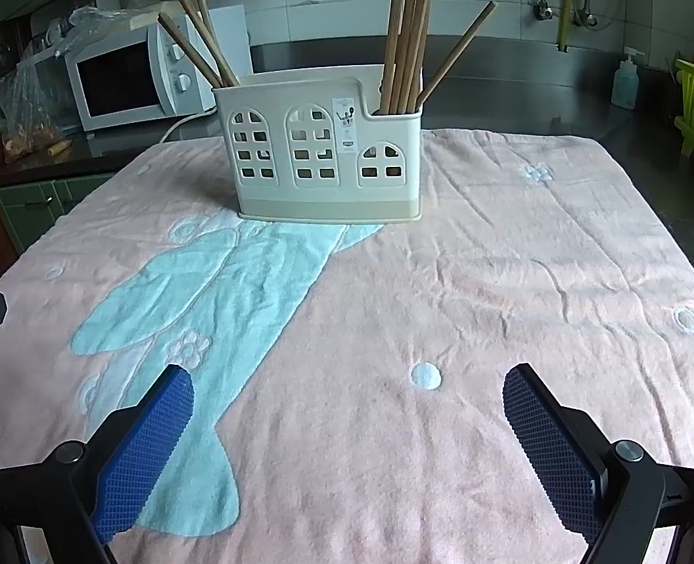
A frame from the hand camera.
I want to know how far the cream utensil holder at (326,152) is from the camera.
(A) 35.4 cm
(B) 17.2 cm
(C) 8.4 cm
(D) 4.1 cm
A
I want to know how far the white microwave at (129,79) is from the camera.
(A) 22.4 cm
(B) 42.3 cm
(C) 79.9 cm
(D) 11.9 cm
C
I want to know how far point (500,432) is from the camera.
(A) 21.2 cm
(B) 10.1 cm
A
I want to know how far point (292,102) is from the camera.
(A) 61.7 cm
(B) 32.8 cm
B
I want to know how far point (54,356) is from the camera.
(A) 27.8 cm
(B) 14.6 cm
A
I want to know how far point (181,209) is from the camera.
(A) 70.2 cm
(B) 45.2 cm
B
